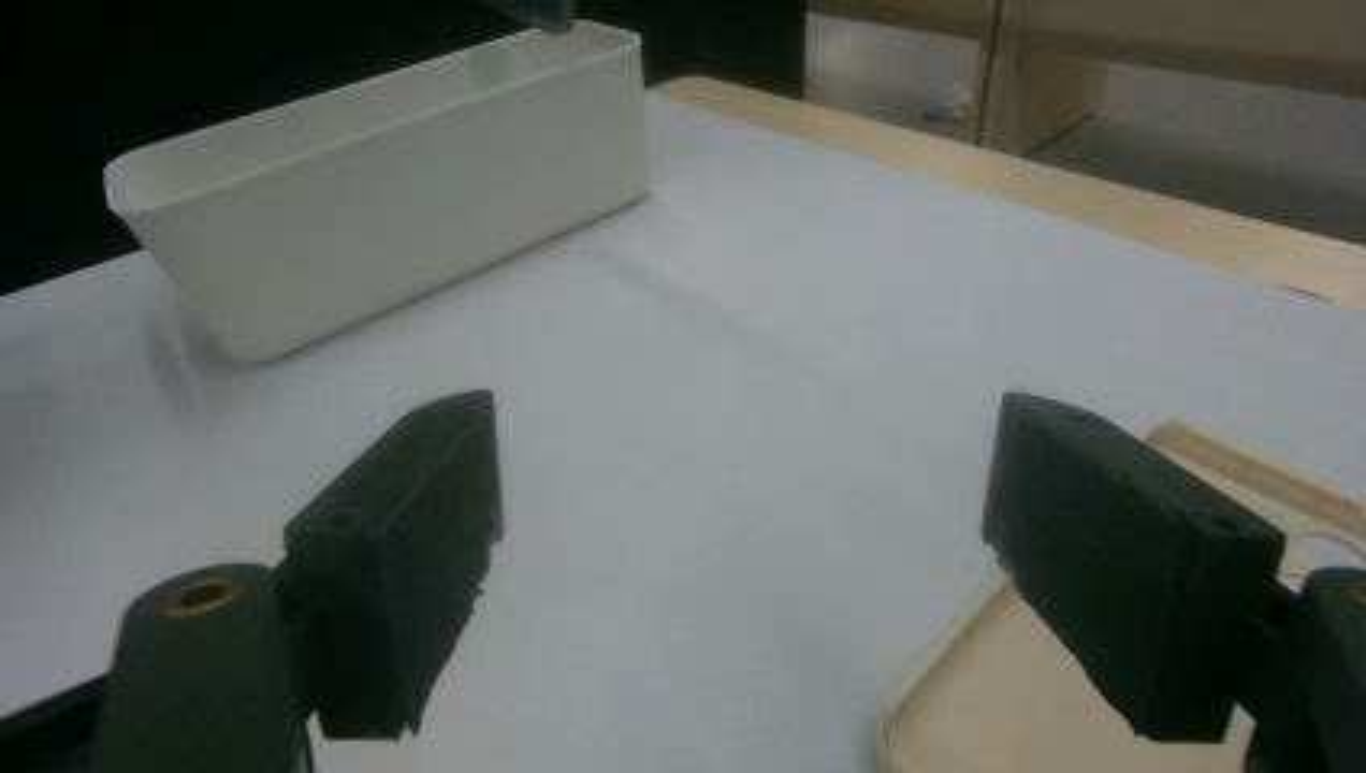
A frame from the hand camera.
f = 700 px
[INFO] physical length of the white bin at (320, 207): 26 centimeters
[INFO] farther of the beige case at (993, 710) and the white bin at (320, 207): The white bin
